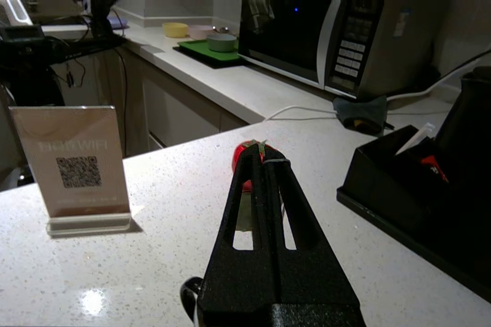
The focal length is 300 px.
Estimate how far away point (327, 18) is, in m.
0.73
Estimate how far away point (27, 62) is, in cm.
103.5
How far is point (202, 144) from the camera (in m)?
0.59
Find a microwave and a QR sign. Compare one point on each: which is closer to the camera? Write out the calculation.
Microwave: pixel (349, 45), depth ~ 73.2 cm
QR sign: pixel (78, 168), depth ~ 35.8 cm
Depths: 35.8 < 73.2
Closer to the camera: QR sign
